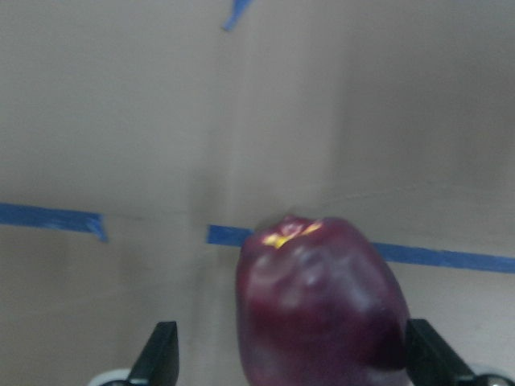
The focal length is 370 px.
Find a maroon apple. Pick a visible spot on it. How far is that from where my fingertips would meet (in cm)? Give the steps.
Where the fingertips would meet: at (288, 328), depth ≈ 16.0 cm
Maroon apple: at (323, 313), depth ≈ 16.3 cm
Forward = object depth − fingertip depth = 16.3 − 16.0 = 0.3 cm
Right of the fingertips ≈ 1.5 cm
Down from the fingertips ≈ -0.6 cm
Straight-line distance = √(forward² + right² + down²) = √(0.3² + 1.5² + (-0.6)²) = 1.6 cm
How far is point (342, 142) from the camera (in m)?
0.20
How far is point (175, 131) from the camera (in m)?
0.18
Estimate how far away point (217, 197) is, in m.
0.19
